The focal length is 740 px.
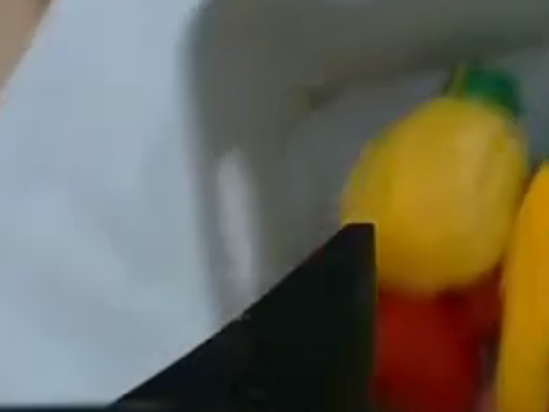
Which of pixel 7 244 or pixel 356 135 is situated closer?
pixel 356 135

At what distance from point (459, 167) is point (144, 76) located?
0.419 feet

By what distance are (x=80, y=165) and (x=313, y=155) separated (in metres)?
0.08

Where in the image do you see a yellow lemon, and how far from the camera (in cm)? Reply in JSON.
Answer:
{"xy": [438, 185], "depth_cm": 18.5}

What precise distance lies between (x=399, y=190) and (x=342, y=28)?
5.0 centimetres

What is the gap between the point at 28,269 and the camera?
25.7cm

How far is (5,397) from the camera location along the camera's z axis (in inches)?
9.67

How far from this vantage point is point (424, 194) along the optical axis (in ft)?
0.61

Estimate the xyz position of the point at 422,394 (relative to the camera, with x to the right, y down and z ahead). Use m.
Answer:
(0.038, 0.048, 0.189)

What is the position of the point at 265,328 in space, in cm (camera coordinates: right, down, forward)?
(-0.1, 1.2, 7.5)

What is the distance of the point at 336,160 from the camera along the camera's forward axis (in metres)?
0.24

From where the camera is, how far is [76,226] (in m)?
0.26

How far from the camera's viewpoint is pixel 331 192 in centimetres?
23.7

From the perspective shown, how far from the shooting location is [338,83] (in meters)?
0.23

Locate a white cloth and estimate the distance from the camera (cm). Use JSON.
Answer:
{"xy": [78, 153], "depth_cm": 26.5}

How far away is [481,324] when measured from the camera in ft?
0.62

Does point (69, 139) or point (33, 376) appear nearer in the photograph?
point (33, 376)

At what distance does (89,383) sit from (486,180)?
0.445 feet

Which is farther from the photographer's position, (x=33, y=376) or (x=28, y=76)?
(x=28, y=76)
